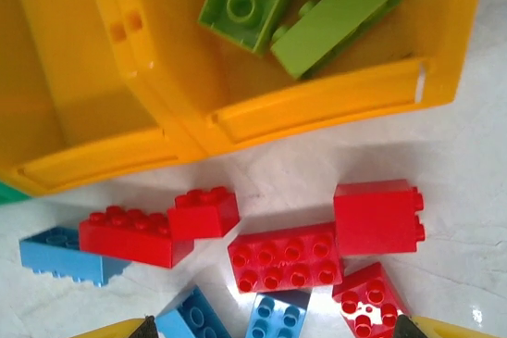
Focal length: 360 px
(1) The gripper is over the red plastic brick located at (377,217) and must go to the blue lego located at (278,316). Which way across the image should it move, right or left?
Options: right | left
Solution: left
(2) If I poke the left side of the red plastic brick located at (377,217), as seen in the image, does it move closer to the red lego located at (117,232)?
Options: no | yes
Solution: no
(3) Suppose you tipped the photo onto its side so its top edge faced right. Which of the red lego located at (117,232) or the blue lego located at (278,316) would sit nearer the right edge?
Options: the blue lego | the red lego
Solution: the red lego
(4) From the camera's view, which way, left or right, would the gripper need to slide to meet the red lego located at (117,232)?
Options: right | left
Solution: left
